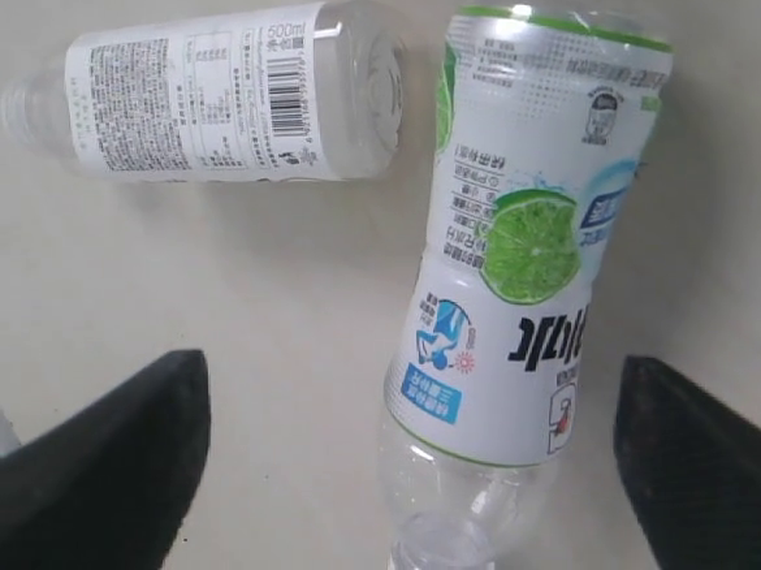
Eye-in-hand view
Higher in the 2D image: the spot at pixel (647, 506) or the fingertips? The fingertips.
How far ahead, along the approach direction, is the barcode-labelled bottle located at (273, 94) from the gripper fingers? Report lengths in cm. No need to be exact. 11 cm.
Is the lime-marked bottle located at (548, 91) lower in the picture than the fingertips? No.
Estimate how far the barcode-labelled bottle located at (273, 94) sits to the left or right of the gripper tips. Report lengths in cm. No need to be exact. Left by 5 cm.
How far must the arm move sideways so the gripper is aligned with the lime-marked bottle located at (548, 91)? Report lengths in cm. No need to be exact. Right by 4 cm.
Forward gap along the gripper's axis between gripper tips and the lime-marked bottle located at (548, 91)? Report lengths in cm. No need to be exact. 8 cm.
